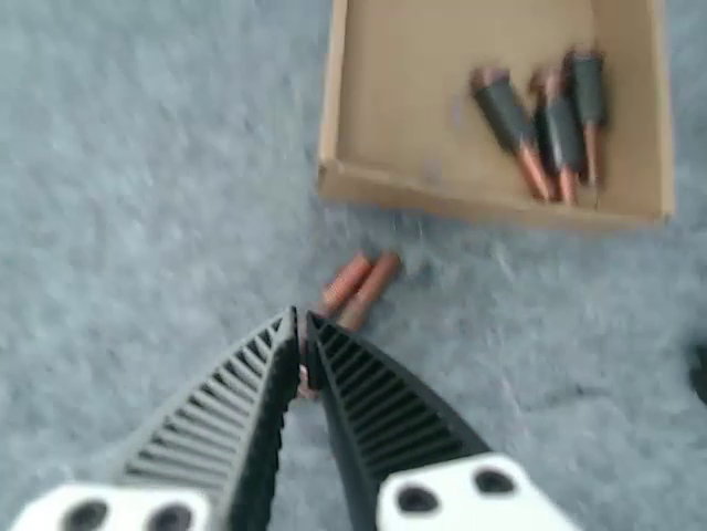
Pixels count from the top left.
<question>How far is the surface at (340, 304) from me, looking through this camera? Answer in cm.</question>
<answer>About 21.5 centimeters.</answer>
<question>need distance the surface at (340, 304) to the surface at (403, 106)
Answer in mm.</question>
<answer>Somewhere around 104 millimeters.</answer>
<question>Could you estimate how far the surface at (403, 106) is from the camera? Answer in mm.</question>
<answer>245 millimeters.</answer>
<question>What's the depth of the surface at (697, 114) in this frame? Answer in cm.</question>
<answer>The depth is 26.6 centimeters.</answer>
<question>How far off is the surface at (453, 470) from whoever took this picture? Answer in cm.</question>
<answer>It's 7.5 centimeters away.</answer>
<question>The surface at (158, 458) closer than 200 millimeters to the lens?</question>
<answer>Yes.</answer>
